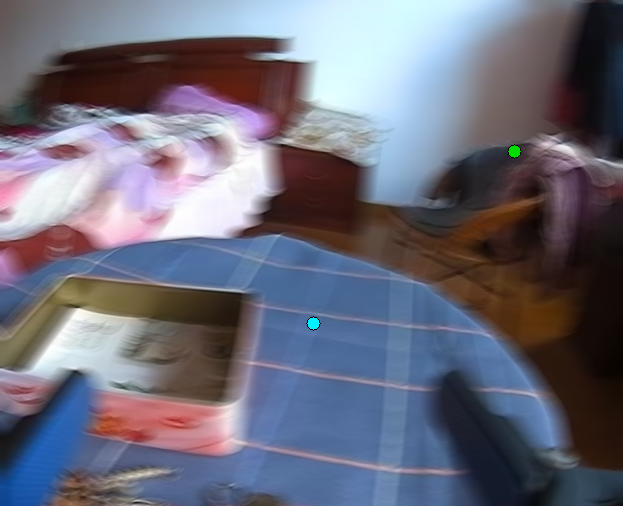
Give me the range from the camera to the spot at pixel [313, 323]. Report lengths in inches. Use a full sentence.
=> The spot at pixel [313, 323] lies at roughly 15.6 inches from the camera.
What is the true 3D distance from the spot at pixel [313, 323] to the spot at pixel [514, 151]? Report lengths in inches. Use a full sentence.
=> distance from the spot at pixel [313, 323] to the spot at pixel [514, 151] is roughly 50.1 inches
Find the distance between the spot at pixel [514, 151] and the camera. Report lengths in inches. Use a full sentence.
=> The picture puts the spot at pixel [514, 151] at a depth of 52.0 inches.
